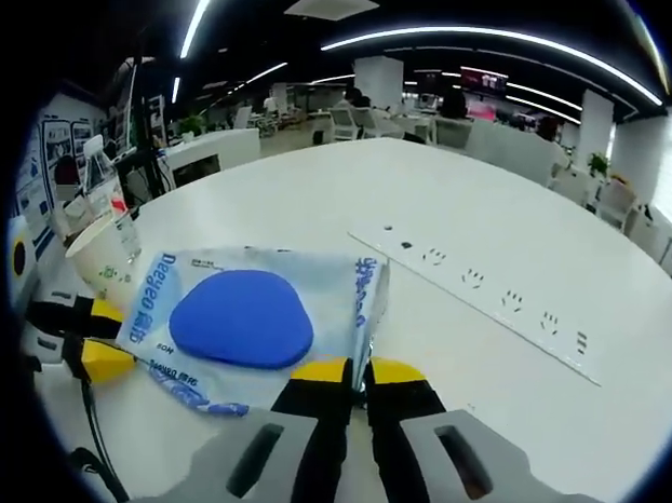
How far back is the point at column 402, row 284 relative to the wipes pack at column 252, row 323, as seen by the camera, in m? It's 0.044 m farther away.
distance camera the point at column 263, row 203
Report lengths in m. About 0.317 m.
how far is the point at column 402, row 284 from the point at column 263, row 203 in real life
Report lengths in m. I'd say 0.233 m.
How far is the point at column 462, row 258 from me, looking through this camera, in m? About 0.200 m from the camera.
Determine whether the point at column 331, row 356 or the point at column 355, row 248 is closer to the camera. The closer one is the point at column 331, row 356.
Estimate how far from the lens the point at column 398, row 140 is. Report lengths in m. Somewhere near 0.771 m.
